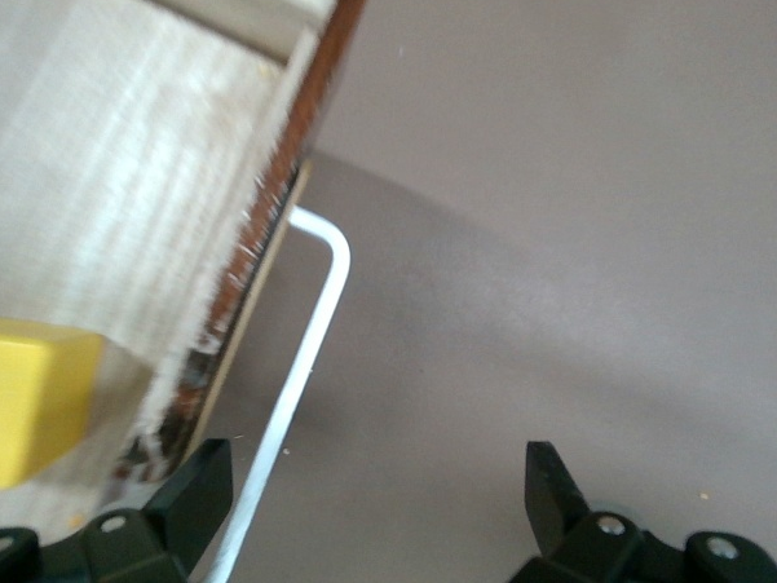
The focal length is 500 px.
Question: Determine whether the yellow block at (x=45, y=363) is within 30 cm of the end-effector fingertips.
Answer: yes

